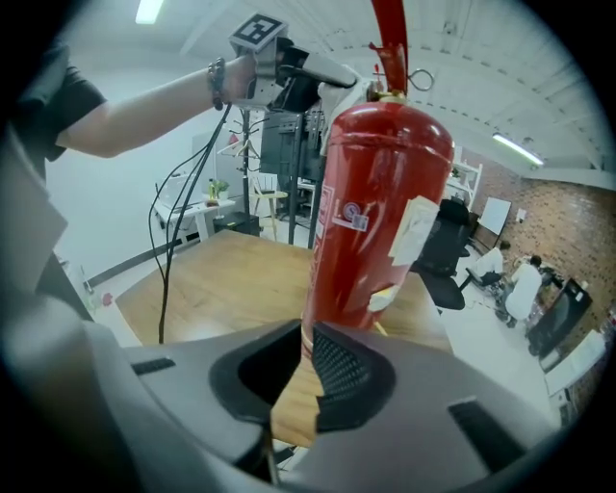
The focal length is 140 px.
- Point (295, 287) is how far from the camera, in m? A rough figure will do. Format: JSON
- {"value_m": 0.43}
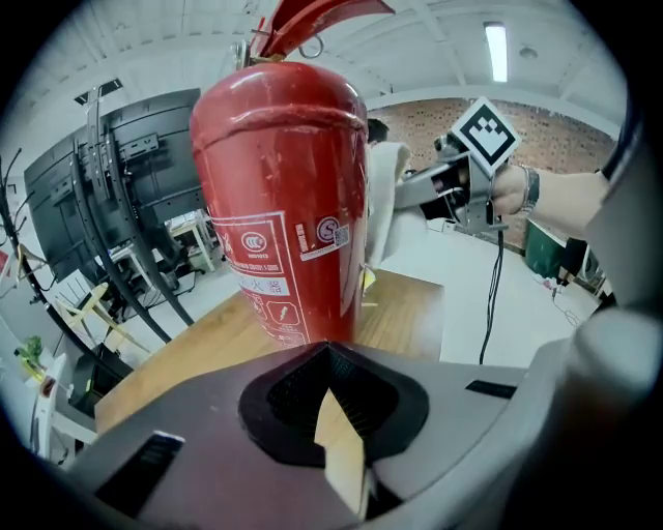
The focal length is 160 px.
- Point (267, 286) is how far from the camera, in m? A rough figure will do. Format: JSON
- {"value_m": 0.09}
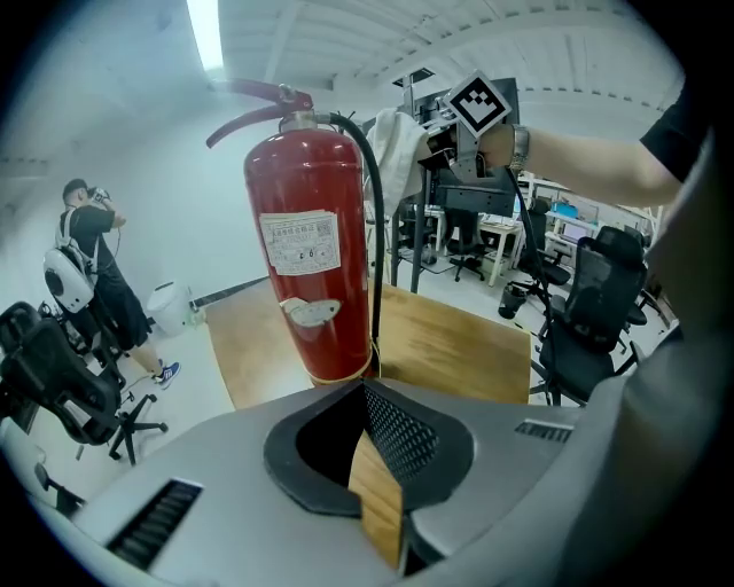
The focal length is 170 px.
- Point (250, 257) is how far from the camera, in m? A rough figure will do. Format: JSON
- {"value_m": 2.10}
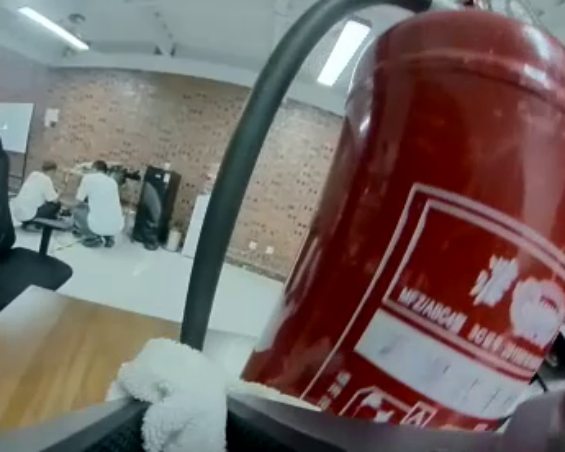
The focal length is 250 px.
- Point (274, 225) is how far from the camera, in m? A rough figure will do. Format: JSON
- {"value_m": 3.67}
